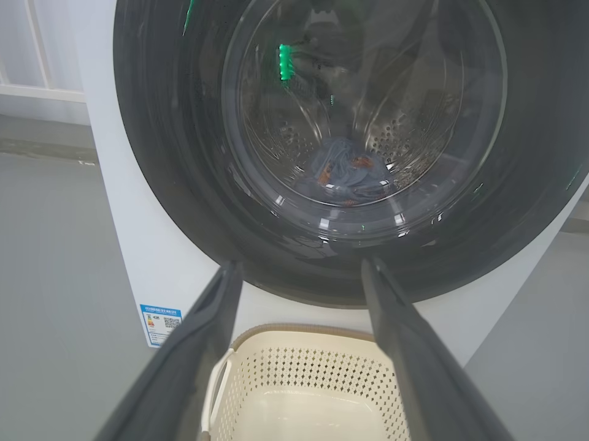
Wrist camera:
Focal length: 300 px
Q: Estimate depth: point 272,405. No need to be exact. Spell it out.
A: fifty centimetres
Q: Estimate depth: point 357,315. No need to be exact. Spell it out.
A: forty-six centimetres
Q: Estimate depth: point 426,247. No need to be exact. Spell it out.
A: thirty-six centimetres
